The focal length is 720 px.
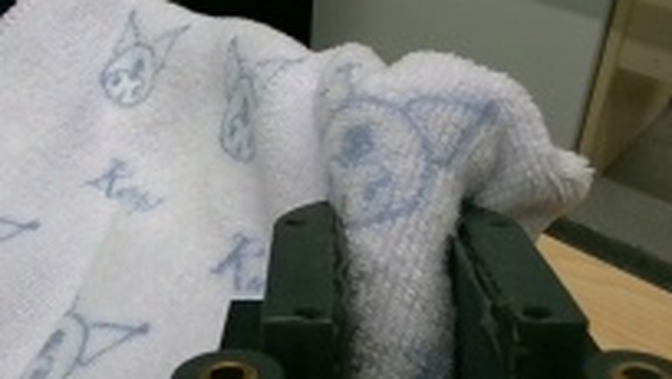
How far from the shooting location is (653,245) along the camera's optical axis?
4.746 feet

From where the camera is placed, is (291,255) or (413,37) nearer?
(291,255)

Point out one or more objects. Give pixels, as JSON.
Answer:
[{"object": "bunched towel", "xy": [44, 252]}]

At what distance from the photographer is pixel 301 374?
2.95 inches

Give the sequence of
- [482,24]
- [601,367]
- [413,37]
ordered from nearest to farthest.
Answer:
1. [601,367]
2. [482,24]
3. [413,37]

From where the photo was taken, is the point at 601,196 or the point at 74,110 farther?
the point at 601,196

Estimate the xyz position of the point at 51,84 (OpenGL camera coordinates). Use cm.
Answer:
(-6.7, 2.5, -16.7)

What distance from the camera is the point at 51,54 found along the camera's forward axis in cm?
17.0

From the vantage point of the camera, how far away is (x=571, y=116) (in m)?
1.480

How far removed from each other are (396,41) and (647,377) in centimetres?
160.1

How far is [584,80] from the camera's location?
4.685 ft

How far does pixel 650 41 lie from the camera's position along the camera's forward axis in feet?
4.391

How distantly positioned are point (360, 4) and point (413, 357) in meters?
1.606

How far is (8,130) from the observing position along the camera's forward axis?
6.35 inches

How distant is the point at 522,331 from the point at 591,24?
141.6cm

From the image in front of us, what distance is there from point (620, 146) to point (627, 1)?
1.524ft

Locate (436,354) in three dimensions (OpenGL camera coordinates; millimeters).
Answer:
(12, -20, -88)

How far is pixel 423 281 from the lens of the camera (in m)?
0.089
